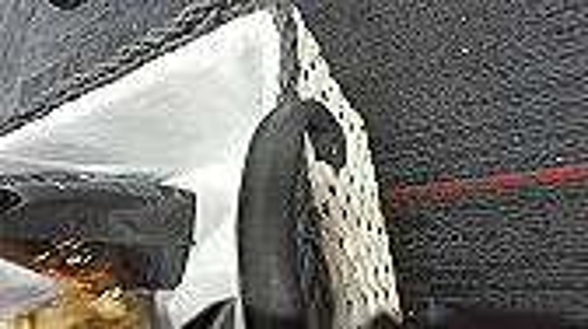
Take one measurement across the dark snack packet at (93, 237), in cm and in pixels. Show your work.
Actual size: about 8.2 cm
Edge pixels: (90, 282), (99, 181)
Size in the image = sqrt((99 - 90)^2 + (282 - 181)^2) = 101 px
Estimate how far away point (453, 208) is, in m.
0.238
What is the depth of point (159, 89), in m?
0.202
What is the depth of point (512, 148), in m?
0.230
